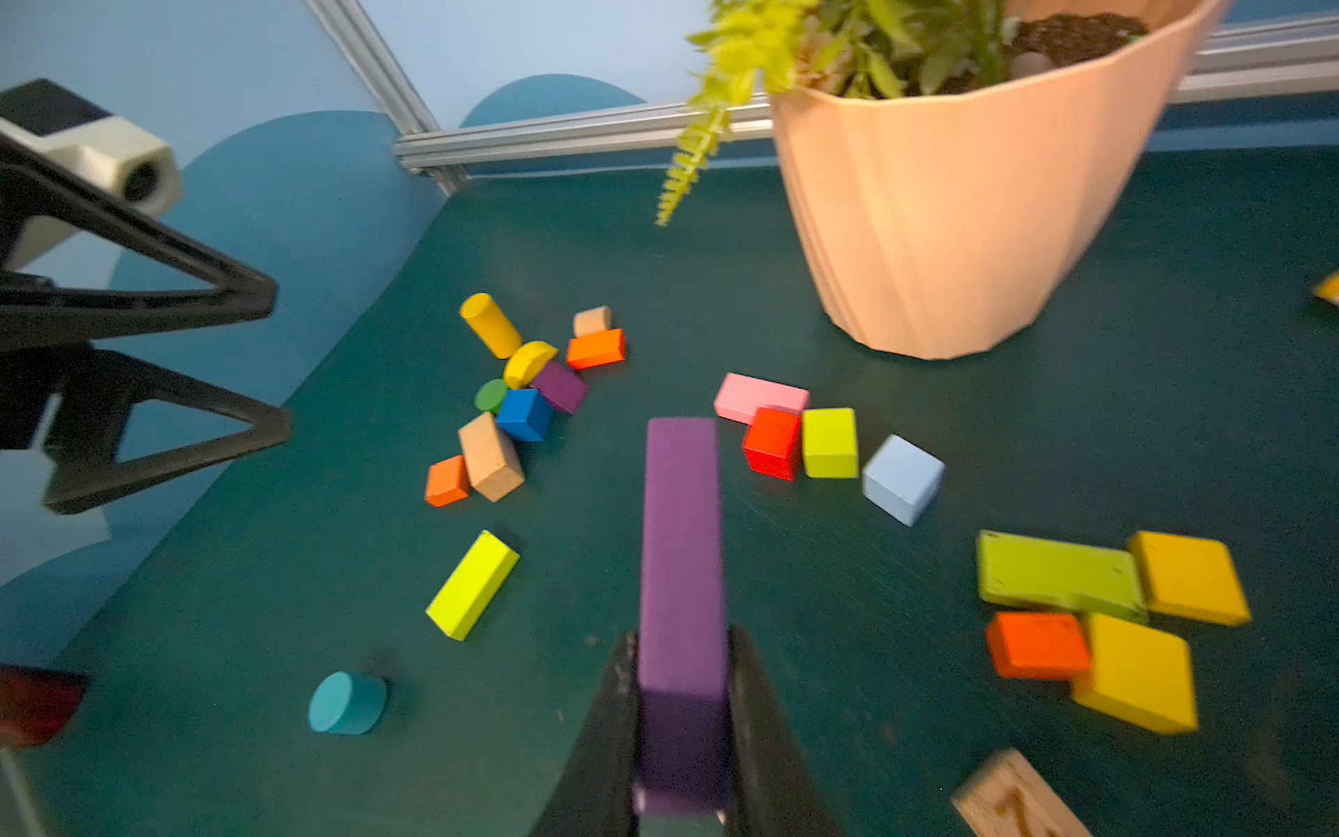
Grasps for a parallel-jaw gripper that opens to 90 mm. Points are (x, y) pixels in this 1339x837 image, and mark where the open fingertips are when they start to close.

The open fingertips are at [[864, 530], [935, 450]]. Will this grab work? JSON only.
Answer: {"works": true}

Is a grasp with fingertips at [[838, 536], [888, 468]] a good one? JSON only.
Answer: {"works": false, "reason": "finger_hits_object"}

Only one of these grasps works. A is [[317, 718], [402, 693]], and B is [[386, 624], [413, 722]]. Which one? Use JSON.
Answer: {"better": "A", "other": "misses"}

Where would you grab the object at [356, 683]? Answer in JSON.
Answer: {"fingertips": [[338, 758], [379, 659]]}

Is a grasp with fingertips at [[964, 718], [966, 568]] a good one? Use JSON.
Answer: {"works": false, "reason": "slips"}

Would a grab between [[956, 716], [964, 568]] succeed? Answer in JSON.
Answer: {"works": false, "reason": "slips"}

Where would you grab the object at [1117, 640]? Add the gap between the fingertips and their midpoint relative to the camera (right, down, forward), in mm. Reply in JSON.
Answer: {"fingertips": [[1068, 599], [1071, 728]], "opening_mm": 53, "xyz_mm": [183, 114, 215]}

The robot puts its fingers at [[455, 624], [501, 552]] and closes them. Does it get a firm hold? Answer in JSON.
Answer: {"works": false, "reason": "too_narrow"}

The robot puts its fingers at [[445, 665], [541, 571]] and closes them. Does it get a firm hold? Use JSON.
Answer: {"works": false, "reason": "slips"}

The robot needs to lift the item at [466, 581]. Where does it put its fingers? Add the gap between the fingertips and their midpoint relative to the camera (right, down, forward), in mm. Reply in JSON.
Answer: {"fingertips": [[430, 628], [522, 539]], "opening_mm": 80, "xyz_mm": [-138, 126, 335]}

